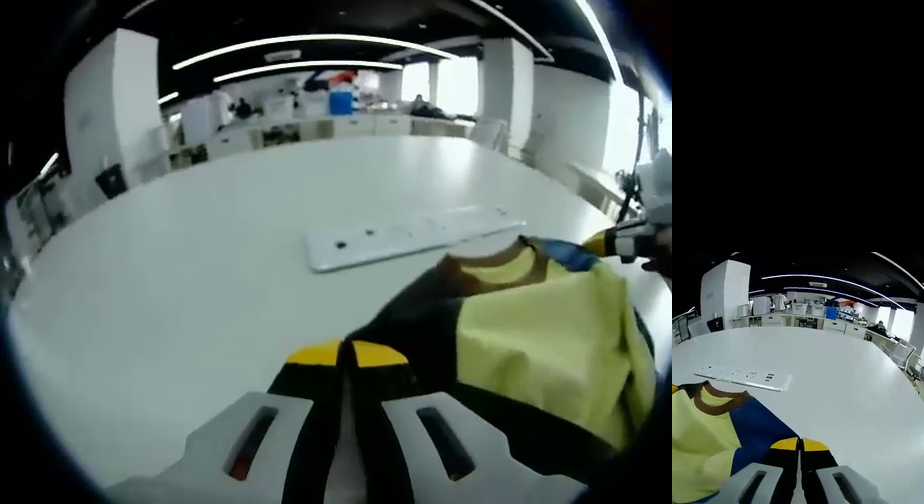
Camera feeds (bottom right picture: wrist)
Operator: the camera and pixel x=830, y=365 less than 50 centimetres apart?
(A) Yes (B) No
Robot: A
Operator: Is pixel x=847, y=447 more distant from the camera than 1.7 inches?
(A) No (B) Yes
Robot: B
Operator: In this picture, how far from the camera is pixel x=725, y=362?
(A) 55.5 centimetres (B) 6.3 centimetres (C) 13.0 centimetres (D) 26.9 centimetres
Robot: D
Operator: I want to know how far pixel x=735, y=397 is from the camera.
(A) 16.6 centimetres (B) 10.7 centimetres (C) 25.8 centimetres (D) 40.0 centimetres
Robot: A
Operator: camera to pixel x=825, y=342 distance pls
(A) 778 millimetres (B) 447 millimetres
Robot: B
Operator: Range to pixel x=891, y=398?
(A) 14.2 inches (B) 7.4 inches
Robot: B
